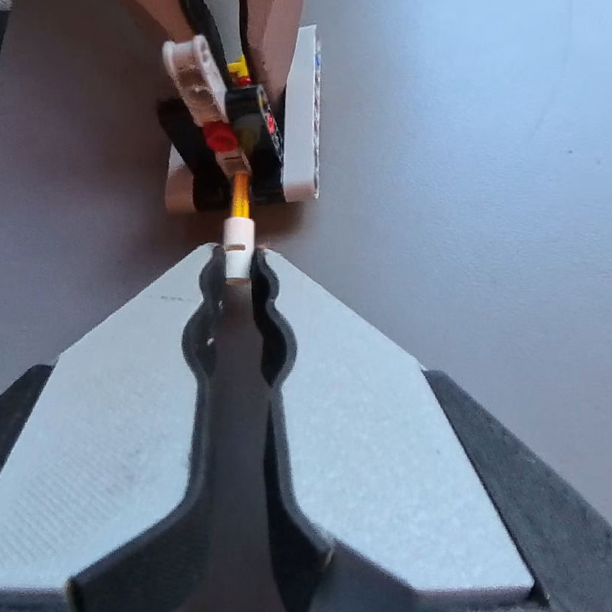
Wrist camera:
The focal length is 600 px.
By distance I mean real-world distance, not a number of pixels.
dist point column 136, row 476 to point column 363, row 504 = 2.9 cm
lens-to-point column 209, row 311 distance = 10.9 cm
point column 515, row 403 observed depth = 13.8 cm
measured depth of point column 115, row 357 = 9.5 cm
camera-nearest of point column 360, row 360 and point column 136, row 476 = Point column 136, row 476
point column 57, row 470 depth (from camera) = 7.4 cm
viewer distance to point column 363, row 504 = 7.5 cm
